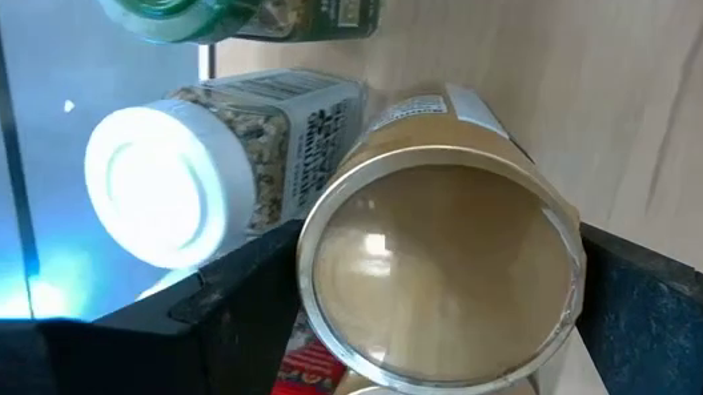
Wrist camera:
<question>Suppose the image were accidentally flipped horizontally. Would the white-lidded jar at x=157, y=190 then show up to the left or right of the tan-lidded jar at x=437, y=257?</question>
<answer>Right</answer>
<question>A vertical line sweeps across the photo from right to left. Which does it reach last, the white-lidded jar at x=157, y=190 or the tan-lidded jar at x=437, y=257?</question>
<answer>The white-lidded jar</answer>
<question>A horizontal line sweeps up the photo from the bottom edge. Which of the white-lidded jar at x=157, y=190 or the tan-lidded jar at x=437, y=257 does it touch first?</question>
<answer>The tan-lidded jar</answer>
<question>If a printer prints this photo starting from its bottom edge, which of the tan-lidded jar at x=437, y=257 or the white-lidded jar at x=157, y=190 gets printed first?</question>
<answer>The tan-lidded jar</answer>
